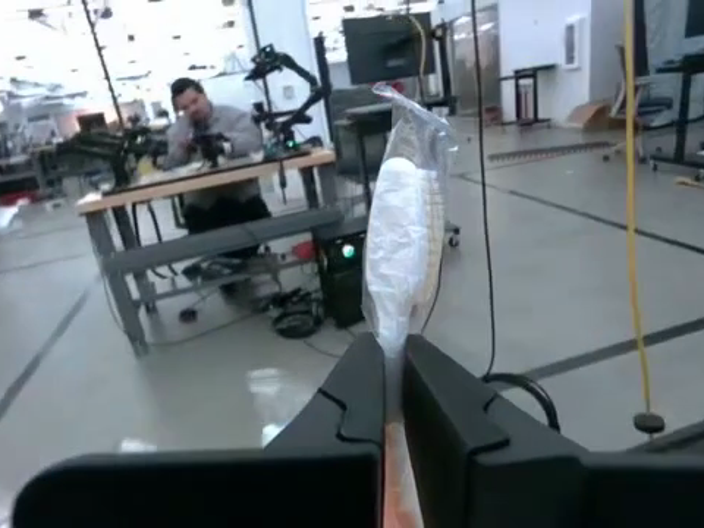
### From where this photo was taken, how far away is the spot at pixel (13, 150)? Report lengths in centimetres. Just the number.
491.0

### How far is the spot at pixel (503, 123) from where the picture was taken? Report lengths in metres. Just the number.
6.675

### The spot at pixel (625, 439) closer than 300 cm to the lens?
Yes.

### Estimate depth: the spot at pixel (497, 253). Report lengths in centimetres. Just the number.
296.0

